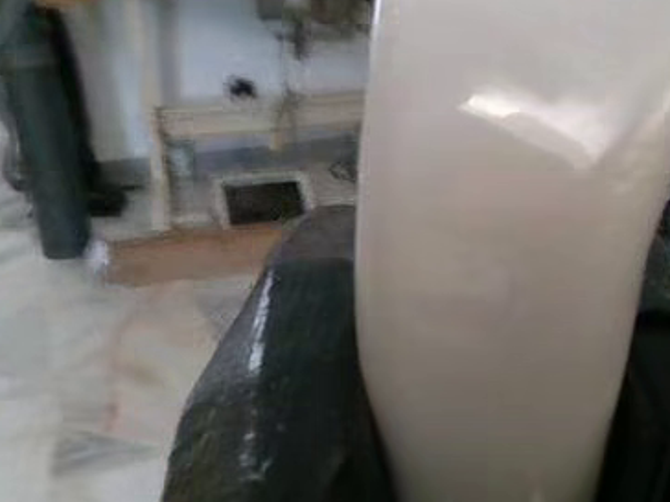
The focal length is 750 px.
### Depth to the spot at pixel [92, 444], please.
119.1 centimeters.

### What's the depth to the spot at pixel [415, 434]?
6.3 centimeters.

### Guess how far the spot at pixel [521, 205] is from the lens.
7.8 centimeters.

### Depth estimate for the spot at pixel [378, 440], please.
6.4 centimeters.

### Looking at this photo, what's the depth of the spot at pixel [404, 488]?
6.5 centimeters.

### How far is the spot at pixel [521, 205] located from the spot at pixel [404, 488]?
3.2 centimeters.

